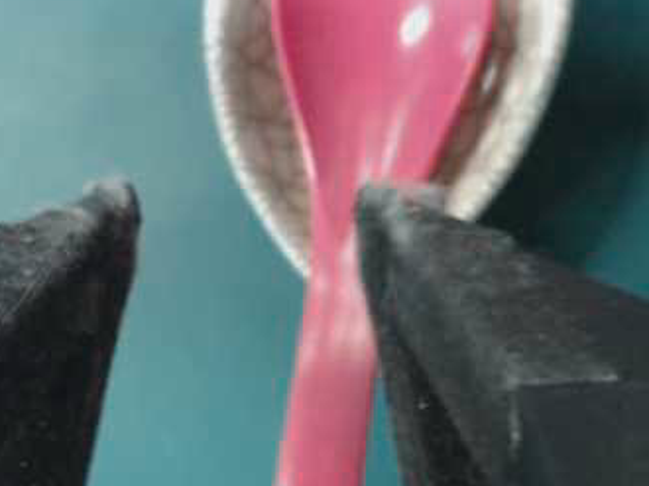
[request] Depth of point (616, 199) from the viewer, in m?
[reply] 0.237 m.
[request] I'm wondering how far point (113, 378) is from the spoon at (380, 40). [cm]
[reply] 8.3 cm.
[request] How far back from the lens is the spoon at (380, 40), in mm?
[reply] 235 mm.
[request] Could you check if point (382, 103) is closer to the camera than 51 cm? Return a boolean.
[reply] True
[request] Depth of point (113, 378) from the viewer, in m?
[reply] 0.248 m.
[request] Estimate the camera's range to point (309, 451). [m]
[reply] 0.202 m.
